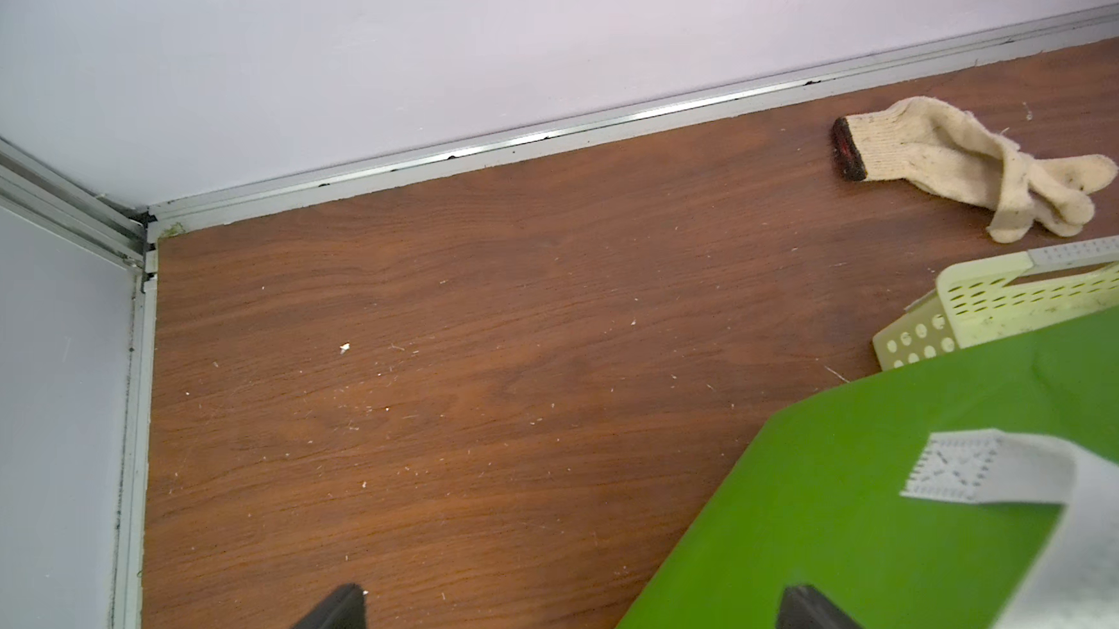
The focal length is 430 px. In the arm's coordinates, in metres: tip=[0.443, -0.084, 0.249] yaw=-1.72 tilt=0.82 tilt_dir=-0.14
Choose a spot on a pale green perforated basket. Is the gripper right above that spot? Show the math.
Pale green perforated basket: pixel (1001, 295)
Spot straight below the gripper: (571, 538)
Offset right in the picture ≈ 0.310 m
Offset up in the picture ≈ 0.154 m
Picture right, in the arm's axes = (cos(yaw), sin(yaw)) = (cos(-1.72), sin(-1.72)) = (-0.149, -0.989)
Picture up, in the arm's axes = (-sin(yaw), cos(yaw)) = (0.989, -0.149)
Move = offset right × picture right + offset up × picture up = 0.310 × (-0.149, -0.989) + 0.154 × (0.989, -0.149) = (0.106, -0.330) m
New position = tip + move = (0.443, -0.084) + (0.106, -0.330) = (0.549, -0.414) m
Distance to move = √(0.106² + (-0.330)²) = 0.347 m
Lined up (within 0.02 m)? 0.347 ≥ 0.02, so no
